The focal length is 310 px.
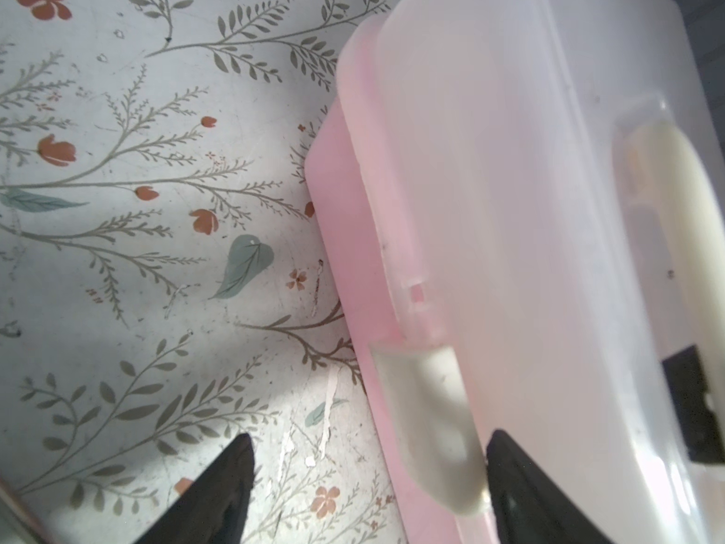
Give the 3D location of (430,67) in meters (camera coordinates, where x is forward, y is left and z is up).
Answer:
(0.079, -0.017, 0.049)

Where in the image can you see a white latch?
(435, 416)

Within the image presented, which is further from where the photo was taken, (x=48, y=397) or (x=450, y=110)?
(x=48, y=397)

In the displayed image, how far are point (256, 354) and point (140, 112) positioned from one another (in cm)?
11.4

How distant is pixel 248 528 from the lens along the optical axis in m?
0.137

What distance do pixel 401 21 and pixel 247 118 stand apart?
0.109 metres

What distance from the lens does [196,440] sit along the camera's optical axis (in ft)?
0.436

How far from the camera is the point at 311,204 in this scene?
0.174 meters

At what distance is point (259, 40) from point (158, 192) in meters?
0.100

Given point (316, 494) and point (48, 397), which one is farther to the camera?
point (316, 494)

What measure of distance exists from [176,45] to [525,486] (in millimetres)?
212

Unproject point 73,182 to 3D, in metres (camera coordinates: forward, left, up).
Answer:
(0.127, 0.114, 0.033)

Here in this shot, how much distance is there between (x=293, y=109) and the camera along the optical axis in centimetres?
17.9

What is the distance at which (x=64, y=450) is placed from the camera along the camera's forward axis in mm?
114

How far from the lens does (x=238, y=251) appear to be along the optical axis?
15.3cm

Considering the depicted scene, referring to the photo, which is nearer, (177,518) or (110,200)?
(177,518)

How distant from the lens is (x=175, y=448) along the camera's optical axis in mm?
129

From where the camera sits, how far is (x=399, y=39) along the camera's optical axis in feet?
0.273
